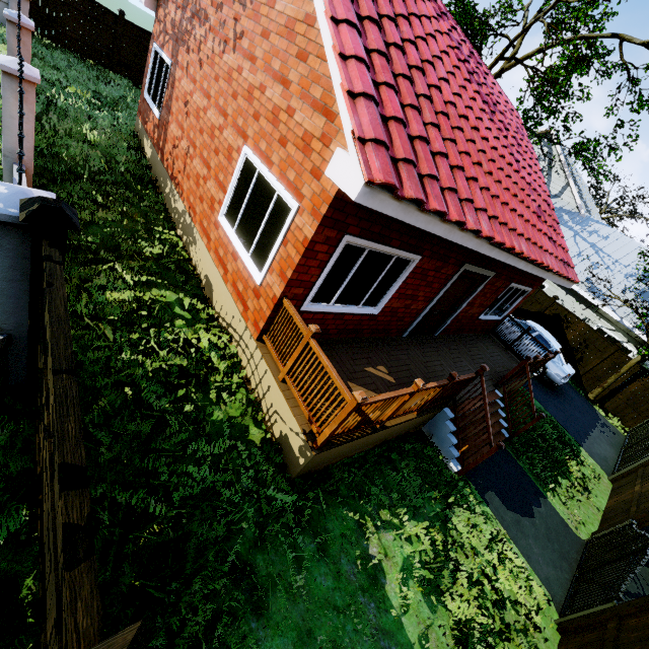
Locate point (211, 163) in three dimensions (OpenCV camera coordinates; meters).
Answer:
(-2.22, -3.16, 6.38)

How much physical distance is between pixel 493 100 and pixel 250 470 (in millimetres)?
10230

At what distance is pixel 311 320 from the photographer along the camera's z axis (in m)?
5.57

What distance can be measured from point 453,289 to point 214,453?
627cm

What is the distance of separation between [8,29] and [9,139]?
3375 millimetres

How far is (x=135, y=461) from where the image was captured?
11.8 feet

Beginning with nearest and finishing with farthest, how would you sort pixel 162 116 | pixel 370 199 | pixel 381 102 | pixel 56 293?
pixel 56 293 → pixel 370 199 → pixel 381 102 → pixel 162 116

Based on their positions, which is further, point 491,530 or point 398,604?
point 491,530

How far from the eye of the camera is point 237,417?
4629 mm

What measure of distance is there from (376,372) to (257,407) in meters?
2.38

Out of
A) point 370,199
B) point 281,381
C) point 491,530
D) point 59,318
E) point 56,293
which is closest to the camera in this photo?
point 59,318

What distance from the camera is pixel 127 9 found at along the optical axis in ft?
139

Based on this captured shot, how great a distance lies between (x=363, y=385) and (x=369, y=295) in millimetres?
1639

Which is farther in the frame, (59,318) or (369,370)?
(369,370)

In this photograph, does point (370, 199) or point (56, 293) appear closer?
point (56, 293)

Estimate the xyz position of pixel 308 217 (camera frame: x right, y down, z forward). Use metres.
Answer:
(-0.21, -1.40, 4.24)

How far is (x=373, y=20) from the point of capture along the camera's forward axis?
13.5ft

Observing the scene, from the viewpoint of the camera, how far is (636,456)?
10289 mm

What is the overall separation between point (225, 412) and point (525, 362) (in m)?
7.26

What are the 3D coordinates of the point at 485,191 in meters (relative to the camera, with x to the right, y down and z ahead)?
(2.80, -2.32, 5.66)

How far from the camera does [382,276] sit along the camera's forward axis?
18.8 ft

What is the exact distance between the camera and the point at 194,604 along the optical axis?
3047mm

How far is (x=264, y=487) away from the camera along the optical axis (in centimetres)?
417
